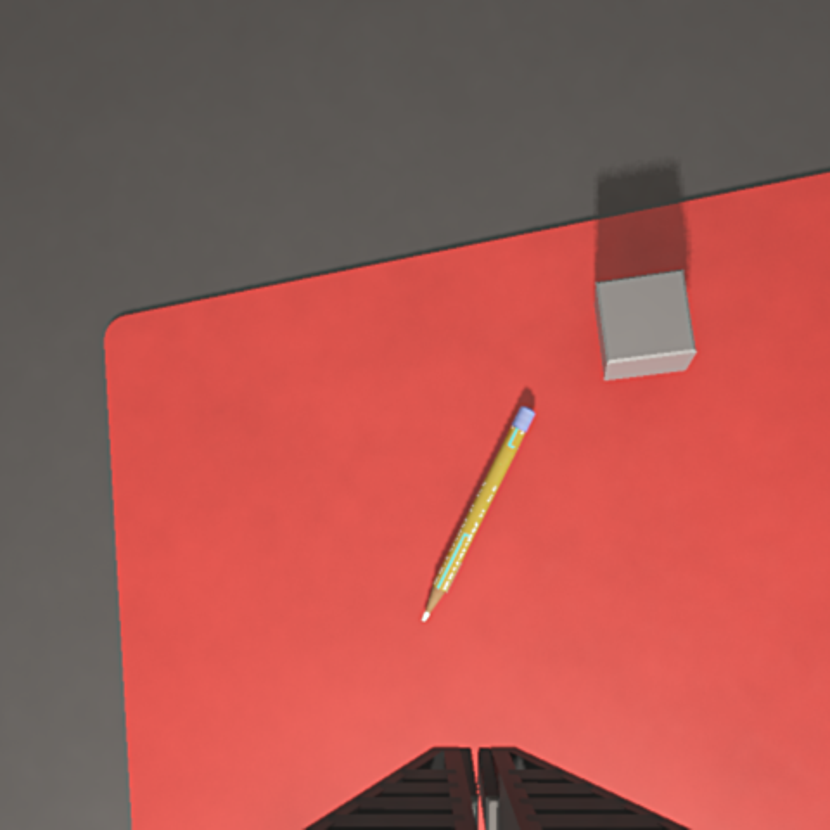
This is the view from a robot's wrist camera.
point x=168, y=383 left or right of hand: left
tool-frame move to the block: right: 3.6 inches, up: 3.0 inches, forward: 9.0 inches
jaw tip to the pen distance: 10.1 inches
